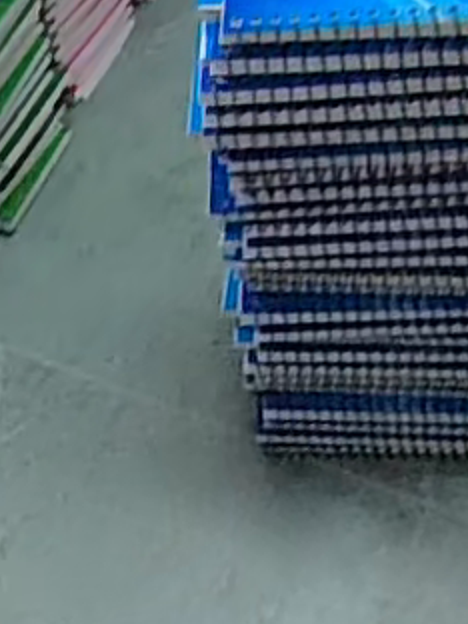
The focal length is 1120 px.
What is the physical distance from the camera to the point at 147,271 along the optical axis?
66.5 cm

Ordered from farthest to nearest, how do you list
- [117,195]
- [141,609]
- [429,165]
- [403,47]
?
[117,195], [141,609], [429,165], [403,47]

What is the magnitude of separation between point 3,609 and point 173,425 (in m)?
0.127

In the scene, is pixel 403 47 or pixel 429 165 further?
pixel 429 165

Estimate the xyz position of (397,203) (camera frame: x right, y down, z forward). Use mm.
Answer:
(63, -43, 436)

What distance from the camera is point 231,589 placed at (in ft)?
1.818

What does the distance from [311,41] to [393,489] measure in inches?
11.31

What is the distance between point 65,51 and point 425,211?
351 mm

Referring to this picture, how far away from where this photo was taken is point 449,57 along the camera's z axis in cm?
36.9

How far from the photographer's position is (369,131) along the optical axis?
15.59 inches

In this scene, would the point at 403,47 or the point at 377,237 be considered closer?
the point at 403,47

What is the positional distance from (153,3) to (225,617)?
18.16 inches

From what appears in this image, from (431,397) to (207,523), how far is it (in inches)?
5.07

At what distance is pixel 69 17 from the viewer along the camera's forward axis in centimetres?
70.6

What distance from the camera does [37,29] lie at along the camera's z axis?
662mm

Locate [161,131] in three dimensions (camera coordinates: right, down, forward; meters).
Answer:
(-0.048, -0.119, 0.724)

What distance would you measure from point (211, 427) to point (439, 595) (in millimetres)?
141

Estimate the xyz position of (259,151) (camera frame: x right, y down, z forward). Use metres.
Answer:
(0.009, -0.059, 0.405)

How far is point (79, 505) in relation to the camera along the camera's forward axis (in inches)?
23.15

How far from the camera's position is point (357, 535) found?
568 millimetres

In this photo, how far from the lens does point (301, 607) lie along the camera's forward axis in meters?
0.548

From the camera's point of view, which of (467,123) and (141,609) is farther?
(141,609)

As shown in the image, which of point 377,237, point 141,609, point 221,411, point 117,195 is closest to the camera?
point 377,237
